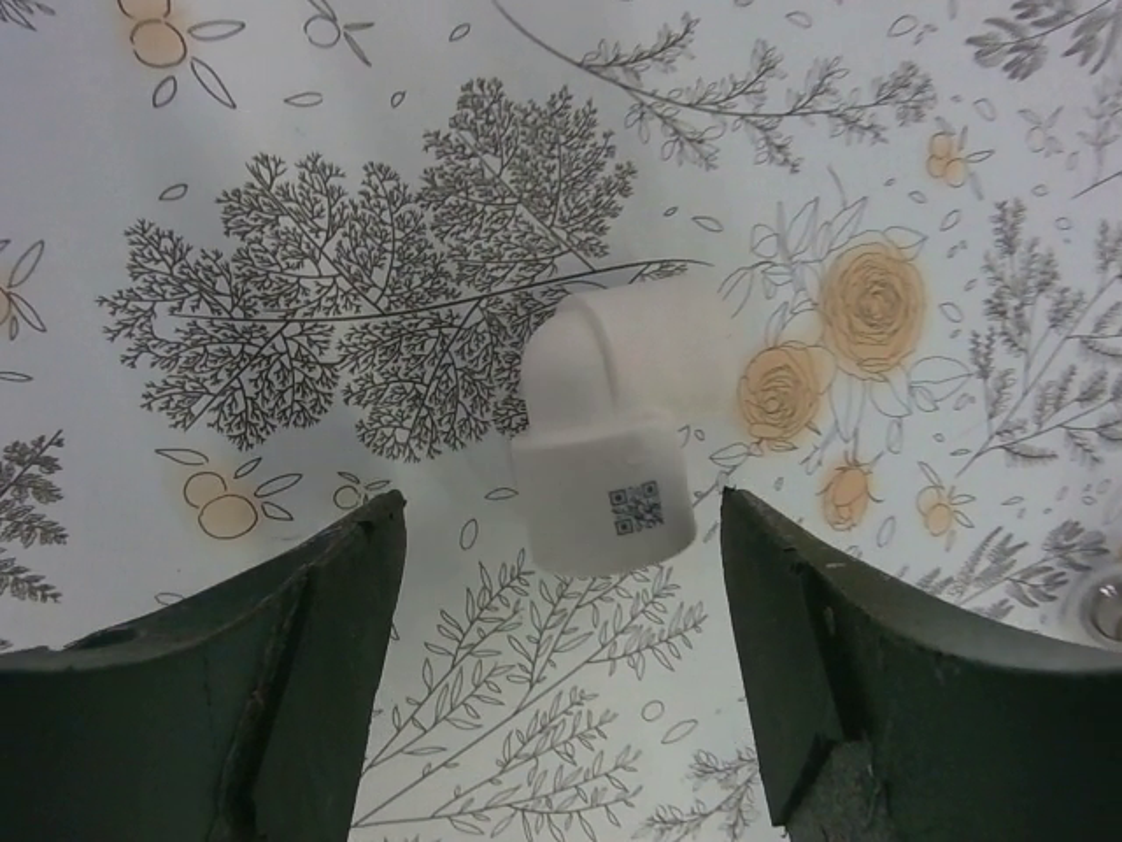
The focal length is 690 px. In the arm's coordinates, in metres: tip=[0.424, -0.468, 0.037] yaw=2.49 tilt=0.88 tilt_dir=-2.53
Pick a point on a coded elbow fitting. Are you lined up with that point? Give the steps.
Coded elbow fitting: at (614, 439)
Spot straight below the gripper: (562, 513)
Error right in the image: about 0.006 m
Error up in the image: about 0.017 m
Image right, in the arm's axes = (cos(yaw), sin(yaw)) = (cos(2.49), sin(2.49)) = (-0.795, 0.606)
Image up, in the arm's axes = (-sin(yaw), cos(yaw)) = (-0.606, -0.795)
Move = error right * image right + error up * image up = 0.006 * (-0.795, 0.606) + 0.017 * (-0.606, -0.795) = (-0.015, -0.010) m
New position = tip + move = (0.424, -0.468) + (-0.015, -0.010) = (0.409, -0.478) m
Length of the move = sqrt((-0.015)^2 + (-0.010)^2) = 0.018 m
Lined up (within 0.02 m)? 0.018 < 0.02, so yes
